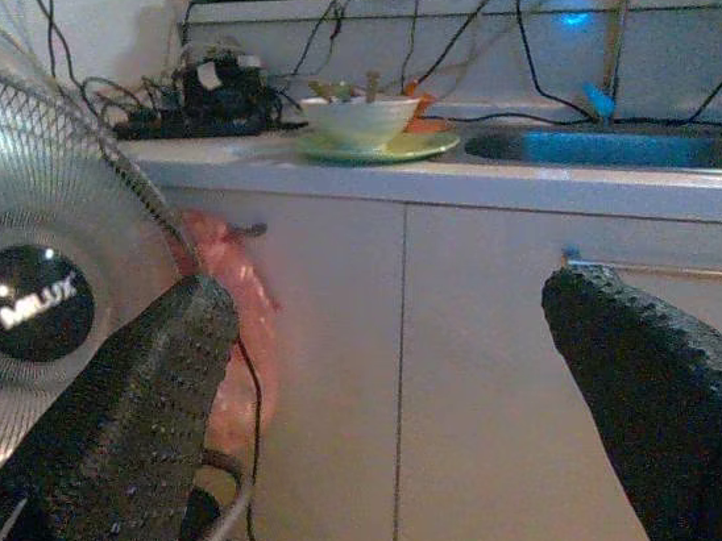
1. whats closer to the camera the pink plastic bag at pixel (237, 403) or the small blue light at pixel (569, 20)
pink plastic bag
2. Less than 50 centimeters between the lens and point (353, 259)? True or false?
False.
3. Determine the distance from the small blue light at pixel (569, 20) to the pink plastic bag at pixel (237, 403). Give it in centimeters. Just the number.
84.8
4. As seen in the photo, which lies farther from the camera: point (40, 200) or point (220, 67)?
point (220, 67)
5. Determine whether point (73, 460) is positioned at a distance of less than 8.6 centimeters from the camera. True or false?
True.
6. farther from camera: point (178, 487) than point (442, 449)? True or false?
False.
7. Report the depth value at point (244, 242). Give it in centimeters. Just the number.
70.5
